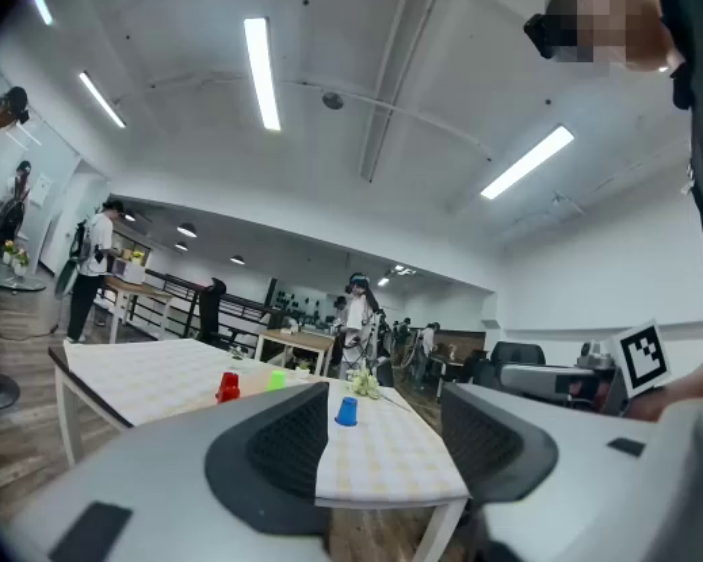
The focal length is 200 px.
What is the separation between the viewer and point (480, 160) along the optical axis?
222.6 cm

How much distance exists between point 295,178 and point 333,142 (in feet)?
2.788

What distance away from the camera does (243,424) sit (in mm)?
52

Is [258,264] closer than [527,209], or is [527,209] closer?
[527,209]

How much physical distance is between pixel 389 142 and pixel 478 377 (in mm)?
2972

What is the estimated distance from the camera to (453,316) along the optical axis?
4.519 meters

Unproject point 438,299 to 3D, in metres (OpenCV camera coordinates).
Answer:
(2.295, 0.505, 5.084)

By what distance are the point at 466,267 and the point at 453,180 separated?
1.480 meters

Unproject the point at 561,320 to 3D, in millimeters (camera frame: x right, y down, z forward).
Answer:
(2698, 505, 1791)

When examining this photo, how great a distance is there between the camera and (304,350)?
360.4 cm

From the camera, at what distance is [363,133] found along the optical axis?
101.51 inches

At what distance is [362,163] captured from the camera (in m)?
2.976

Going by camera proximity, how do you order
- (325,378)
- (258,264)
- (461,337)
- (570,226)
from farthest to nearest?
(258,264), (461,337), (570,226), (325,378)

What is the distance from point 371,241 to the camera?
314.2 centimetres

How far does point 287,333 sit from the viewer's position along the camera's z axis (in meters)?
2.629

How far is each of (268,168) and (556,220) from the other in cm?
472.3

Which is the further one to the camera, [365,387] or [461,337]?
[461,337]

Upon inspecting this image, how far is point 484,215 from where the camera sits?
308.0 centimetres

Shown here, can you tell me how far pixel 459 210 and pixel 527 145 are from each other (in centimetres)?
153.5

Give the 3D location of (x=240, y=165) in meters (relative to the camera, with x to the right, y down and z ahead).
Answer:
(-1.997, -2.001, 3.216)

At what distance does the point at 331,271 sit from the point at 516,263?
13.434ft

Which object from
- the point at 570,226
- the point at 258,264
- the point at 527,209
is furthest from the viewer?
the point at 258,264

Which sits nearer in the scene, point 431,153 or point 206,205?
point 431,153
